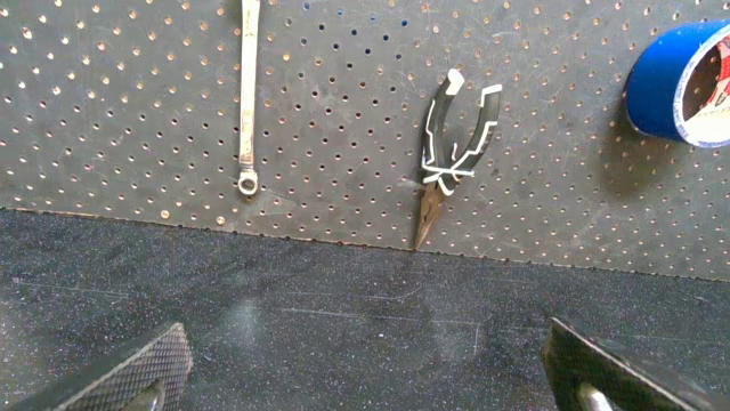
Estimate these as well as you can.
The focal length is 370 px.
What's the distance to the wrench near (248, 97) from the camera position (cm)? Roughly is fine. Answer: 31cm
What's the range from the camera to point (476, 115) (cm)? Roughly is fine. Answer: 33cm
distance camera point (611, 175)
Give it in cm. Roughly is fine. Answer: 36cm
